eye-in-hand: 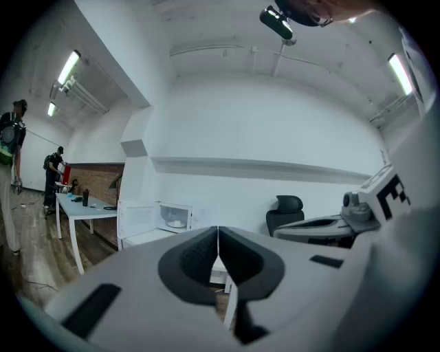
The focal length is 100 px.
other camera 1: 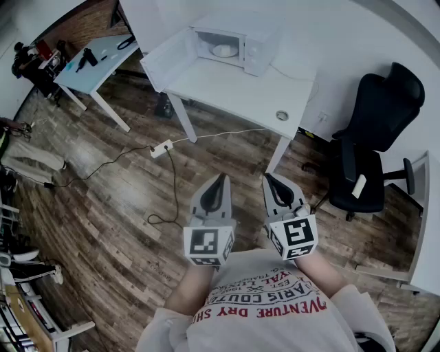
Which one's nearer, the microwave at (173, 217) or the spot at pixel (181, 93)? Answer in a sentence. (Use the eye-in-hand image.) Between the spot at pixel (181, 93) and the microwave at (173, 217), the nearer to the camera turns out to be the microwave at (173, 217).
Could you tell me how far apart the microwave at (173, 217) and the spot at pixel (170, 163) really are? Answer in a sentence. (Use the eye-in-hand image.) A straight line from the microwave at (173, 217) to the spot at pixel (170, 163) would be 25.5 inches long.
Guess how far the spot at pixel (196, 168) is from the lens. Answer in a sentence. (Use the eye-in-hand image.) Looking through the camera, the spot at pixel (196, 168) is about 45.8 inches away.
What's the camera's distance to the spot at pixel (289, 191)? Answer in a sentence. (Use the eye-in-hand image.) The depth of the spot at pixel (289, 191) is 40.5 inches.
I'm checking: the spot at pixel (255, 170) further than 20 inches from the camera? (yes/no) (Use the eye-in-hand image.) Yes.
